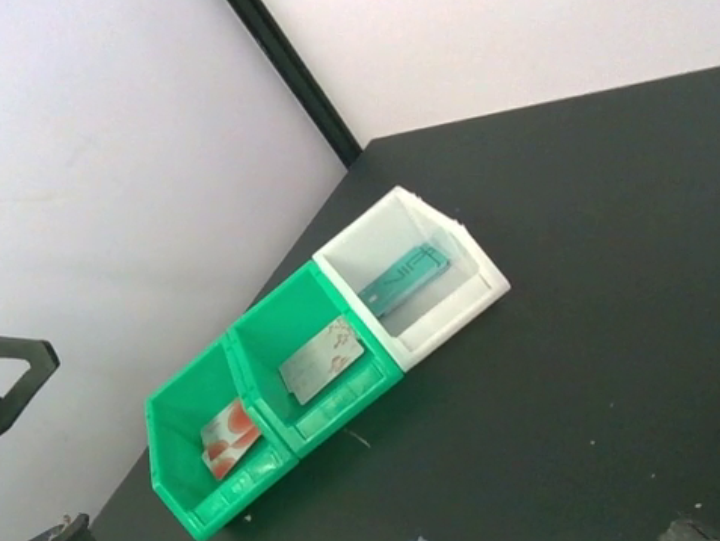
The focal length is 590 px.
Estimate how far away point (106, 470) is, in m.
0.777
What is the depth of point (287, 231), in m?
0.936
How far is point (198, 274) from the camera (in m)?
0.839
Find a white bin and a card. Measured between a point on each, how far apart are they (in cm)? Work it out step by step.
White bin: pixel (402, 224), depth ≈ 64.5 cm
Card: pixel (322, 360), depth ≈ 63.2 cm
Offset across the image ≈ 17.1 cm
Depth offset = 64.5 − 63.2 = 1.3 cm
Straight-line distance = √(offset across the image² + depth offset²) = √(17.1² + 1.3²) = 17.1 cm
